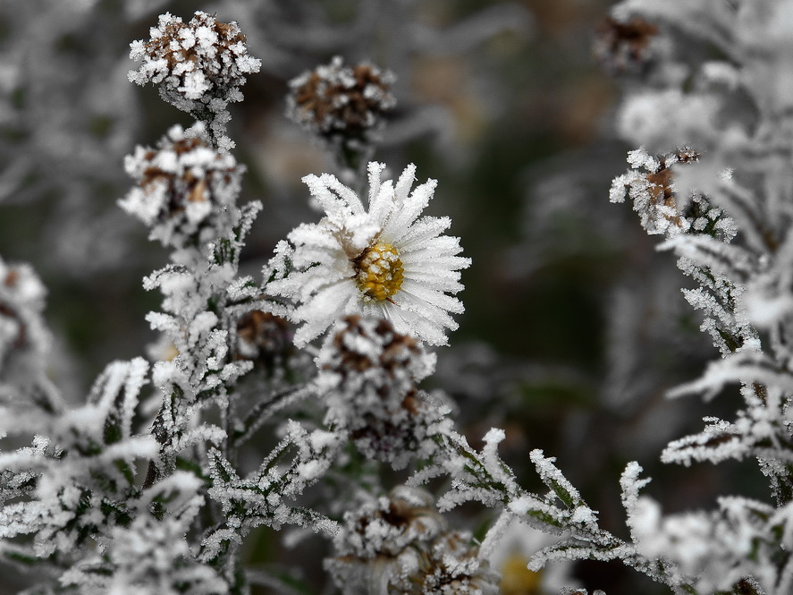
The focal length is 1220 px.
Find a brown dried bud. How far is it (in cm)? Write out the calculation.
Position in the image: (341, 99)
Edges: (287, 105), (392, 94)
Apparent size = sqrt((392 - 287)**2 + (105 - 94)**2) = 106 px
True size ~ 2.1 cm
Distance from the camera = focal length * true size / apparent size = 1220 * 2.1 / 106 = 24.2 cm
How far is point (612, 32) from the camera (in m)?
0.28
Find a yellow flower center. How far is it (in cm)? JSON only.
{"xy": [379, 271], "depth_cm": 21.1}
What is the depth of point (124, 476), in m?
0.19
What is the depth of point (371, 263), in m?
0.21
